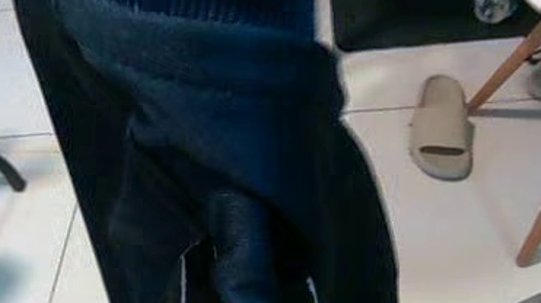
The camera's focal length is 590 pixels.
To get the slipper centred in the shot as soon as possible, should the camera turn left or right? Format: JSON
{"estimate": "right"}
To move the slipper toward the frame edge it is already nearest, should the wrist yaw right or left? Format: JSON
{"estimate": "left"}
